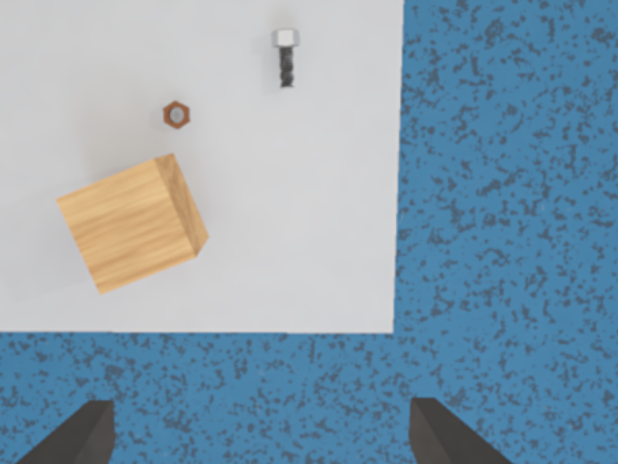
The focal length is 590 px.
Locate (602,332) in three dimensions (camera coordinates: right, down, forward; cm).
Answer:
(20.3, 7.0, 42.4)

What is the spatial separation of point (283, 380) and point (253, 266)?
0.285 feet

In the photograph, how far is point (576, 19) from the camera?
0.384 m

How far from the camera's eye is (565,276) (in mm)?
415

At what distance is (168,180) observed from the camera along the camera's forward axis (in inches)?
13.49

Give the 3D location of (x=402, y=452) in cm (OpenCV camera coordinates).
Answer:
(6.7, 16.1, 43.6)

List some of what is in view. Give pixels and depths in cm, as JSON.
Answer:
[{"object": "nut", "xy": [170, 121], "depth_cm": 37.5}, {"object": "cube", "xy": [135, 223], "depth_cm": 33.3}, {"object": "bolt", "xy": [286, 51], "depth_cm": 36.7}]

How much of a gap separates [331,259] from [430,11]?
173mm

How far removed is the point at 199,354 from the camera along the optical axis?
1.365ft

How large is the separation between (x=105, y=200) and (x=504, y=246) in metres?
0.263

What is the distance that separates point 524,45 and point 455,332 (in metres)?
0.197

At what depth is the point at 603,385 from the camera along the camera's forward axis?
0.432m

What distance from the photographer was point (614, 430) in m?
0.439

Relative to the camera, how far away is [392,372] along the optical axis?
0.424 m

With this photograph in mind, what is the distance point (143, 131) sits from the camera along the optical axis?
1.260ft
